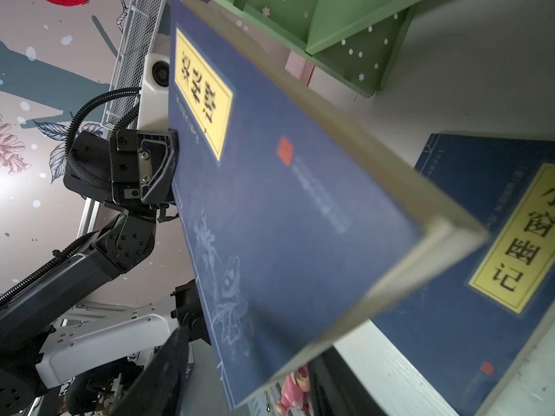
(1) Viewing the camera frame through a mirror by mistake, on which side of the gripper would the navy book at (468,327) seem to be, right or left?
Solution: left
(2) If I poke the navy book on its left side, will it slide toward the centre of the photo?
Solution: no
